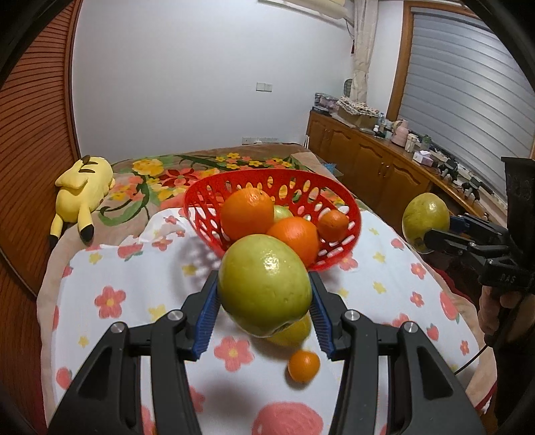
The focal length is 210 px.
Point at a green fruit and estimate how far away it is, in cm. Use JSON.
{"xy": [264, 289], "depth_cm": 8.2}
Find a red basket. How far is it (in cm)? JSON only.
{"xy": [294, 189], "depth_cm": 36.9}
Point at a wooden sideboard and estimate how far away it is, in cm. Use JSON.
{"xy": [383, 175], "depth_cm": 135.8}
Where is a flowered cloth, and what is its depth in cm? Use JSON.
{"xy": [242, 392], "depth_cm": 16.2}
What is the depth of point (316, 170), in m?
1.27
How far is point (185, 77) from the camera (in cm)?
137.8
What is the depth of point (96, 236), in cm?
55.5
